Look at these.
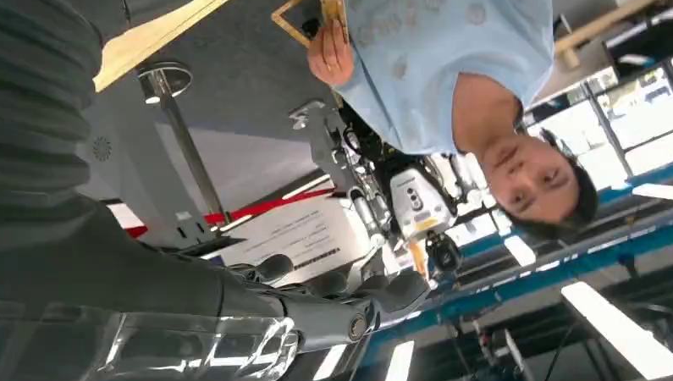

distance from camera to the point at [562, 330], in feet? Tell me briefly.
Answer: Approximately 9 ft.
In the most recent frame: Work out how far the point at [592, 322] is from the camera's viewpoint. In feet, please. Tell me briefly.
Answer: Roughly 8 ft.
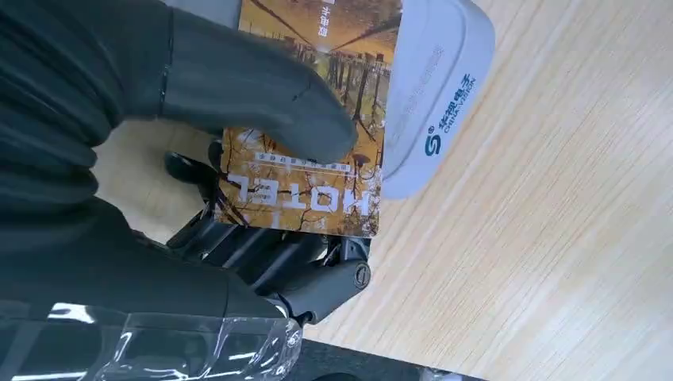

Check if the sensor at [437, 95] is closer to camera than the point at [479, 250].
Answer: yes
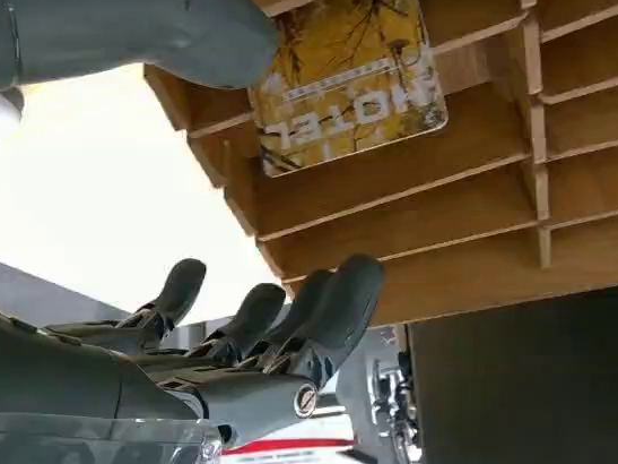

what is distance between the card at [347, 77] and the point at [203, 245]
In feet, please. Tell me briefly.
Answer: Close to 1 ft.
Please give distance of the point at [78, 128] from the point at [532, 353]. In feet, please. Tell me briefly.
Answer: ~1 ft
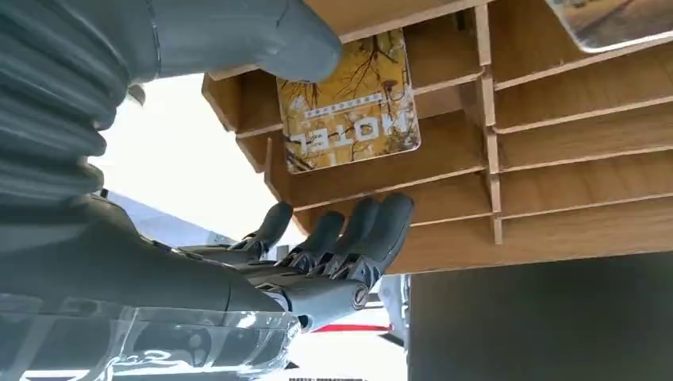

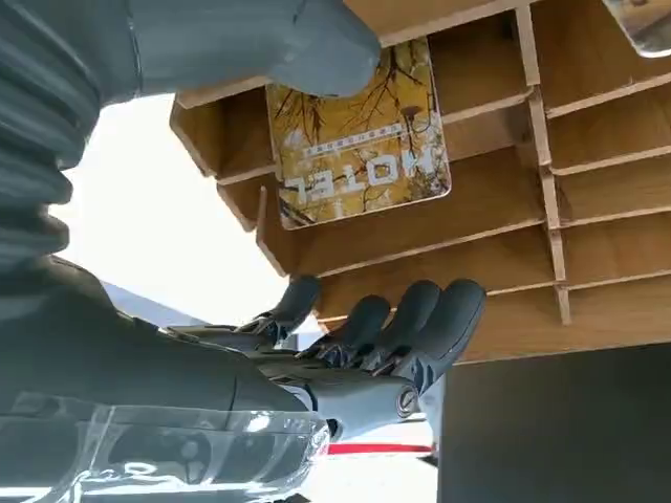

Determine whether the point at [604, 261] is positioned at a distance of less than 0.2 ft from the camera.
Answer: no
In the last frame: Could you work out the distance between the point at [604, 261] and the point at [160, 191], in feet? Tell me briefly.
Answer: Roughly 1 ft.
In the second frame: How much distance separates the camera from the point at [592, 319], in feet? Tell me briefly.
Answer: Estimated at 1 ft.
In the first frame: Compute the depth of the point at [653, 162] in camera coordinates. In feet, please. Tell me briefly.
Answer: Close to 13 ft.
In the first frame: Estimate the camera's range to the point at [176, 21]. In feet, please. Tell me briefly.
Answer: 2 ft or so.
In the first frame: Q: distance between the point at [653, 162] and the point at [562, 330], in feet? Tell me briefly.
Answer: About 8 ft apart.
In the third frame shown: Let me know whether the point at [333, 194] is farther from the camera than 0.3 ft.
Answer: yes
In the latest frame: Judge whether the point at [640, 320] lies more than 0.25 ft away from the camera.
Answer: yes
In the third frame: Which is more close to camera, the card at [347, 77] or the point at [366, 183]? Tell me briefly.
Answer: The card at [347, 77] is closer.
